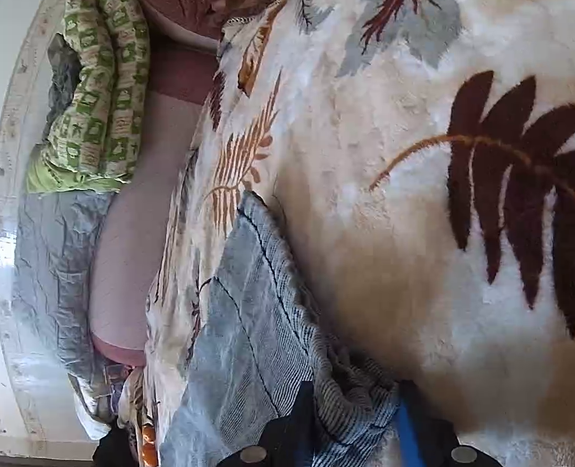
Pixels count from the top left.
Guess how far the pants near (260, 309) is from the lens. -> 17.4 cm.
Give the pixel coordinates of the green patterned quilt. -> (100, 89)
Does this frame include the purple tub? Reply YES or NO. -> NO.
